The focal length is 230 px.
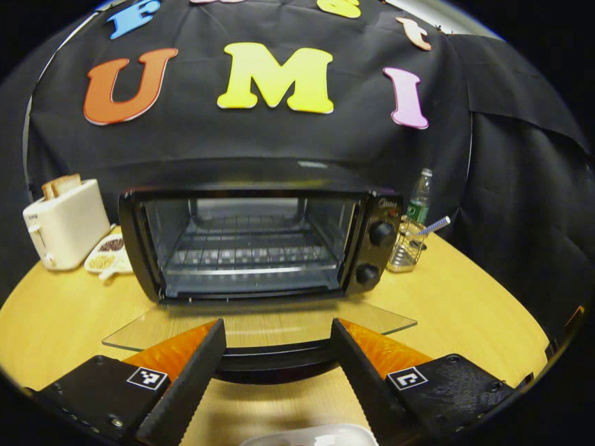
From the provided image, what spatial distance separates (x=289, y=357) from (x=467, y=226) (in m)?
1.03

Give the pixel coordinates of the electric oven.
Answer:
(257, 247)

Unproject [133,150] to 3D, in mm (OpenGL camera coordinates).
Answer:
(-437, 234, -448)

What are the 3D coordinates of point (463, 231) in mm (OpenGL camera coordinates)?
(769, -30, -815)

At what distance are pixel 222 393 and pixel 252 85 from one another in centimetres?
73.0

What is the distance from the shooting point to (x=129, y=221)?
0.597 ft

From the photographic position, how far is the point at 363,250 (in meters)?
0.27

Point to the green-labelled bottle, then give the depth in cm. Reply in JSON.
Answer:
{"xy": [420, 197], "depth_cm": 49.7}

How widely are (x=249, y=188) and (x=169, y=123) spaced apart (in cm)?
47.8

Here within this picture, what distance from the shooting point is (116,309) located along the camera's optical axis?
8.65 inches

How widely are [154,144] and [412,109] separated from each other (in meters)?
0.82

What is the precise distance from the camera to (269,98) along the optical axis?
52.7cm

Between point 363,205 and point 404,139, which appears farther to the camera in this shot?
point 404,139

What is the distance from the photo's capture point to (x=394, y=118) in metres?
0.61

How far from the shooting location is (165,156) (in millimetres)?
490

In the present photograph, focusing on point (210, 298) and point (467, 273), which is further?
point (467, 273)

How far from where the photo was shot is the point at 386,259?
0.932 ft

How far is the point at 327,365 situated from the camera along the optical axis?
0.12 m

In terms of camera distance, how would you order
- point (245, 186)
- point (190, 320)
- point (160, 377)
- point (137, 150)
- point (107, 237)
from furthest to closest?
point (137, 150) > point (107, 237) > point (190, 320) > point (245, 186) > point (160, 377)
